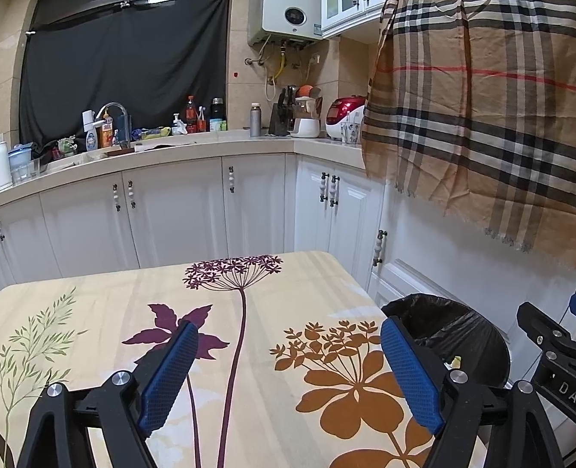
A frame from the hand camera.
- the cupboards at (182, 219) distance from lens: 1088 mm
- farther item, the desk at (242, 394) vs the surface at (417, 215): The surface at (417, 215)
- additional distance the surface at (509, 208) beyond the surface at (191, 456): 197 mm
- the surface at (419, 399) camera depth: 67 mm
